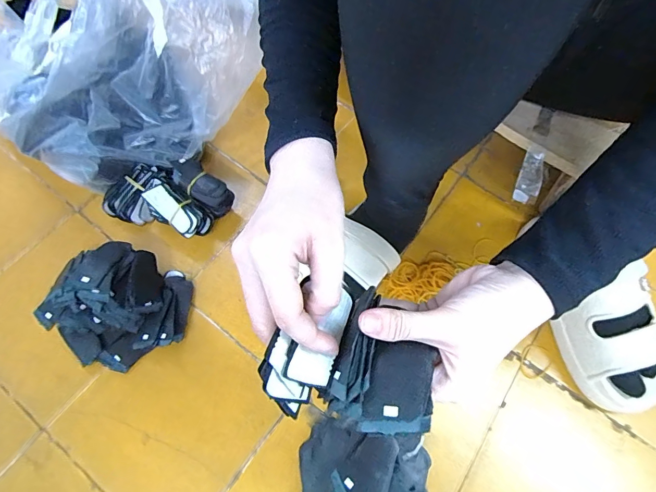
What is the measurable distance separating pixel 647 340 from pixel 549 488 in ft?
0.643

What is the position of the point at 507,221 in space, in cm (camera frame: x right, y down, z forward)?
(26.6, -3.6, 57.1)

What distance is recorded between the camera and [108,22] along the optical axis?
0.456 meters

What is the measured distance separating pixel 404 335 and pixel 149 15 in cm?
49.1

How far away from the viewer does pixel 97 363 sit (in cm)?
45.8

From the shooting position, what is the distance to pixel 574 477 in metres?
0.432

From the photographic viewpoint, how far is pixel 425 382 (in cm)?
23.1

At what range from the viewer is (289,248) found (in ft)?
0.734

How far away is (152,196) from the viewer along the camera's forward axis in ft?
1.607

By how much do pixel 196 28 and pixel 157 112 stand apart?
0.124m

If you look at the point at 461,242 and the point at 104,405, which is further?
the point at 461,242

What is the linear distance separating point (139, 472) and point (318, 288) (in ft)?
1.112

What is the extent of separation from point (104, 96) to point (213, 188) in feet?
0.622

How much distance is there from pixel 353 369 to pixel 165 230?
414 millimetres

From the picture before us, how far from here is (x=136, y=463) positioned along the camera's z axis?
414mm

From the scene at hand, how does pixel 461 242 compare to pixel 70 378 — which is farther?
pixel 461 242

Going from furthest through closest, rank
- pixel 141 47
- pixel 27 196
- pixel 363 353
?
pixel 27 196 → pixel 141 47 → pixel 363 353

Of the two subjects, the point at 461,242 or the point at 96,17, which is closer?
the point at 96,17

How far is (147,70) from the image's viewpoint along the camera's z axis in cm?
49.1

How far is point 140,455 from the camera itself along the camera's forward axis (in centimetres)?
41.7

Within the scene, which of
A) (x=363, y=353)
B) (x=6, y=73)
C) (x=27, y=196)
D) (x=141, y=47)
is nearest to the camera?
(x=363, y=353)

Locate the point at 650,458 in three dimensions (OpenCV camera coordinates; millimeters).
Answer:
(366, 241, 439)

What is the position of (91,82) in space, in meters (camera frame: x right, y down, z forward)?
(-0.301, -0.209, 0.493)
